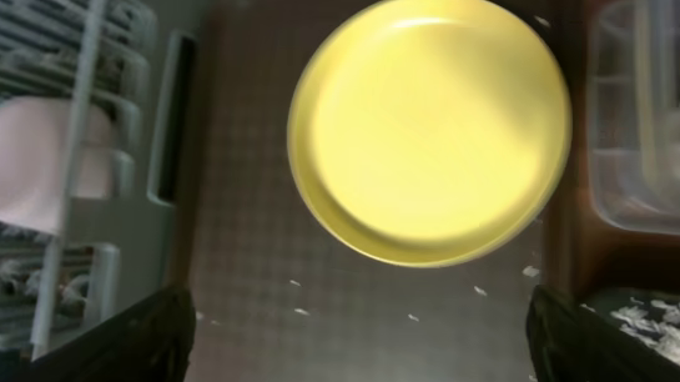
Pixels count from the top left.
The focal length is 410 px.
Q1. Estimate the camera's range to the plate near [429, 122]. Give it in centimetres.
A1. 28.3 centimetres

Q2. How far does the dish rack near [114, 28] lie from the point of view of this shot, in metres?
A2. 0.301 metres

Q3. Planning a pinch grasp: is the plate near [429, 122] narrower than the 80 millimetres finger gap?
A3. no

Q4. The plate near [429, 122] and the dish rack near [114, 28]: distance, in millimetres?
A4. 245 millimetres

